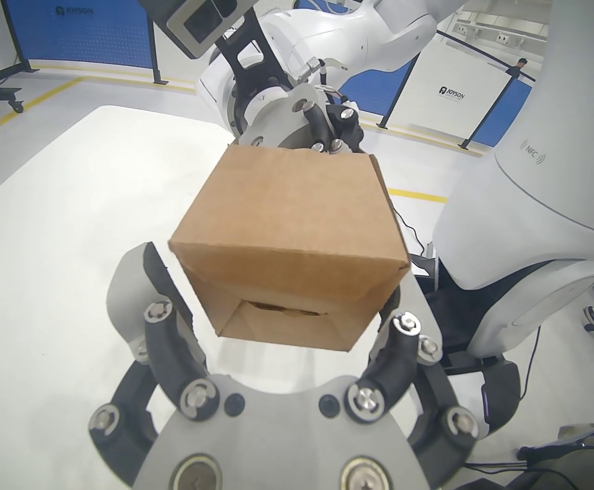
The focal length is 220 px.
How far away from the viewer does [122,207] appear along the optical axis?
1.124ft

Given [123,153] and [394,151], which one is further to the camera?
[394,151]

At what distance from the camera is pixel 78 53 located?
85.52 inches

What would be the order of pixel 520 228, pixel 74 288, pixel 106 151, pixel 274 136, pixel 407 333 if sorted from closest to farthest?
1. pixel 407 333
2. pixel 274 136
3. pixel 74 288
4. pixel 520 228
5. pixel 106 151

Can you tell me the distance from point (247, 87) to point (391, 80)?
340.4cm

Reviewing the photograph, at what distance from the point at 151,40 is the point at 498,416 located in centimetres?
369.9

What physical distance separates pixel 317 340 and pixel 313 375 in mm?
154

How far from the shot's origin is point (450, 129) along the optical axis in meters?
3.143

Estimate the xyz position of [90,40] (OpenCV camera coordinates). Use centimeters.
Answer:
(-208.2, -225.4, 209.9)

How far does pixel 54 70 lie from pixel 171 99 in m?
1.591

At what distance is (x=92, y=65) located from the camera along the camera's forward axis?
228.6cm

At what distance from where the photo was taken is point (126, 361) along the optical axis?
0.213 meters

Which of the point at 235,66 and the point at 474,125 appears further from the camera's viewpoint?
the point at 474,125

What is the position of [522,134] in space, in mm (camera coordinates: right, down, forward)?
(304, -146, 256)

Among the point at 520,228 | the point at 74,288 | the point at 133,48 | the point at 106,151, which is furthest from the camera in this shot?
the point at 133,48

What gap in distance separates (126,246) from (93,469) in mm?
239

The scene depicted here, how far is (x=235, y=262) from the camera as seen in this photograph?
8.6 cm

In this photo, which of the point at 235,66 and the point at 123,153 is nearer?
the point at 235,66

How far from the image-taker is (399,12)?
247 mm

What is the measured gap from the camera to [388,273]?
0.079 metres

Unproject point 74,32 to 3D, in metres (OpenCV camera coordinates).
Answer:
(-2.236, -2.312, 2.015)

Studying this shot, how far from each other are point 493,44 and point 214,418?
5.034m

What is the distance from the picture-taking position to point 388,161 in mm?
2271
